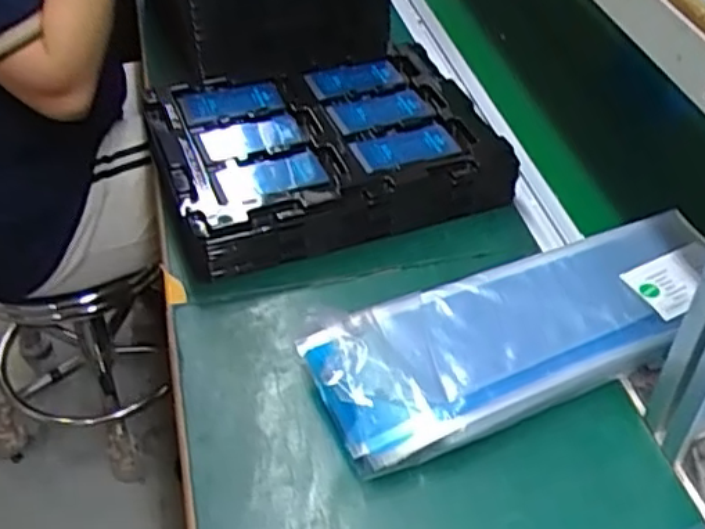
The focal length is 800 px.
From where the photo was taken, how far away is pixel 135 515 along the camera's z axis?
124.9 centimetres

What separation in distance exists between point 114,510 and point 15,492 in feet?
0.55

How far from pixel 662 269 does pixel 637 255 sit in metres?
0.02

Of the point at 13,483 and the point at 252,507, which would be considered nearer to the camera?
the point at 252,507

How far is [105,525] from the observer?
4.121 ft

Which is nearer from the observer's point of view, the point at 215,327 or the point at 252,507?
the point at 252,507

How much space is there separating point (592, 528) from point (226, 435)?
0.763ft

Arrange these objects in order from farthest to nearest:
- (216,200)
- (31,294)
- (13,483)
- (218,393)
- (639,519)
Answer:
(13,483)
(31,294)
(216,200)
(218,393)
(639,519)

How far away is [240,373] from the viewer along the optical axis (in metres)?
0.55

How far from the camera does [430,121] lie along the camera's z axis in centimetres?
69.6

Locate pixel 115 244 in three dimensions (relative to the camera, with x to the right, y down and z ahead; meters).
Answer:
(-0.290, -0.025, 0.991)

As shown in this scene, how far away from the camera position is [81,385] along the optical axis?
134.9 centimetres

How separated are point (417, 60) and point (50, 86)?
351 mm

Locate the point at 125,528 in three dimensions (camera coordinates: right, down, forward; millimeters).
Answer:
(-352, 409, 1251)

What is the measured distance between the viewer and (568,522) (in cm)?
47.3

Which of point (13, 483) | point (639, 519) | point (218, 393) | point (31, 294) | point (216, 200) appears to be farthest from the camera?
point (13, 483)

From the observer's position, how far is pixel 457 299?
0.56 meters

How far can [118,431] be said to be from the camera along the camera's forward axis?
1.24 metres

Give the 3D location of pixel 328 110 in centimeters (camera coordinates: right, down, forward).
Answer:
(-2.1, -13.6, 70.3)

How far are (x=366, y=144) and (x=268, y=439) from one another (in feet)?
0.90

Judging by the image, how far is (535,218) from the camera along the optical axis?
702mm

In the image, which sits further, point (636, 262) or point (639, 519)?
point (636, 262)

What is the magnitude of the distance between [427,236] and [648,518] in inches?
11.00
